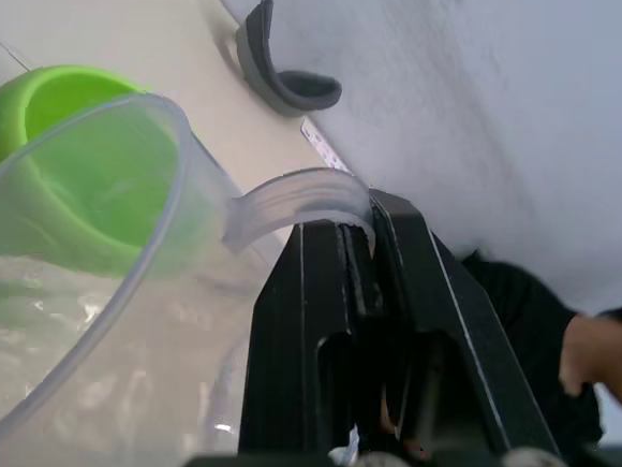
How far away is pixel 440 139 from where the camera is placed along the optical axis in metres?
0.695

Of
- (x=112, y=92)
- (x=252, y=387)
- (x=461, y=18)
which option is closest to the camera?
(x=252, y=387)

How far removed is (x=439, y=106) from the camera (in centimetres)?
65.3

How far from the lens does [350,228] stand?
0.251ft

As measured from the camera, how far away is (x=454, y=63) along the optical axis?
1.981 feet

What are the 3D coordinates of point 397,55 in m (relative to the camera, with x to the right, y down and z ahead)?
(0.126, -0.259, 0.602)

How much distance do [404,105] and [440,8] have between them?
0.486ft

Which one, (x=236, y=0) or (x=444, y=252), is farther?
(x=236, y=0)

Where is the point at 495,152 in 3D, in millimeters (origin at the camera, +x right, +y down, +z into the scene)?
(317, -138, 709)

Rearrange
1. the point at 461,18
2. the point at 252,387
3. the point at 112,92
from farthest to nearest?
the point at 461,18, the point at 112,92, the point at 252,387

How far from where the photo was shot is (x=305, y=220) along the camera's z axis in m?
0.077

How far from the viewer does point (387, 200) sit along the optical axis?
0.258ft

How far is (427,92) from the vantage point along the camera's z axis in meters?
0.639

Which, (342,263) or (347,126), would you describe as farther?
(347,126)

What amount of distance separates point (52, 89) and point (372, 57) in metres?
0.499

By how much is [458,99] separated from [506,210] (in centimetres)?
27.4

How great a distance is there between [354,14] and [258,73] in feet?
0.549

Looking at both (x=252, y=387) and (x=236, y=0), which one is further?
(x=236, y=0)

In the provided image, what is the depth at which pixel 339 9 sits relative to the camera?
0.557m

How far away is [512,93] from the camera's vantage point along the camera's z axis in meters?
0.628

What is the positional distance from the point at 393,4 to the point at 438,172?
0.980ft

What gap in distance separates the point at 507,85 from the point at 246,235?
0.658 m

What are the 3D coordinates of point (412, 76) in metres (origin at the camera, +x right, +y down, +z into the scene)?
(0.153, -0.236, 0.623)
